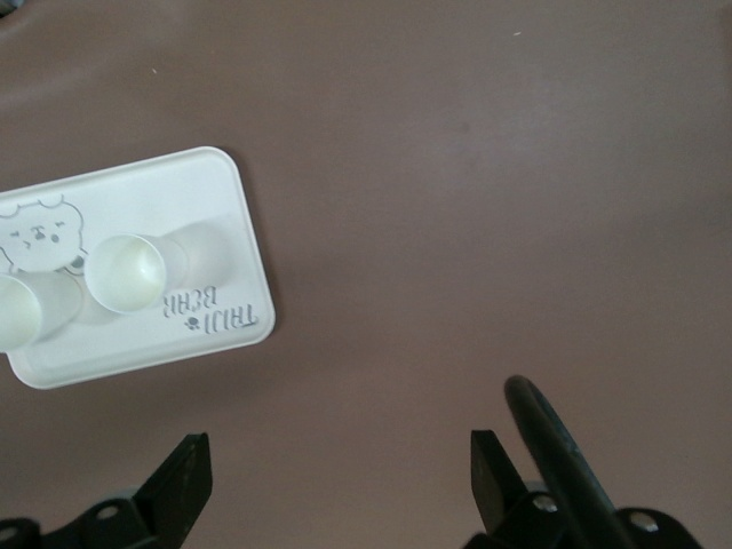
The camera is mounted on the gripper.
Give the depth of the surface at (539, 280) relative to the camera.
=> 0.501 m
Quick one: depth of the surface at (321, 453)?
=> 0.532 m
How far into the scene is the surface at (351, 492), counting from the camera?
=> 0.540 m
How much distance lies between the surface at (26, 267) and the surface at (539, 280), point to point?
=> 0.578 m
